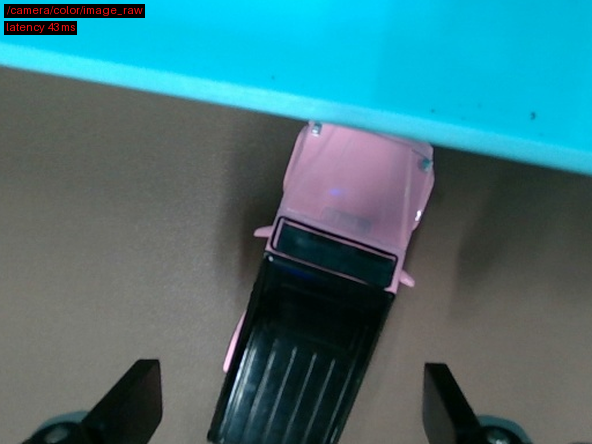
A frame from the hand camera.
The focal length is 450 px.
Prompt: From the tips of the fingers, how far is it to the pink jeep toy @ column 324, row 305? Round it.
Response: 3 cm

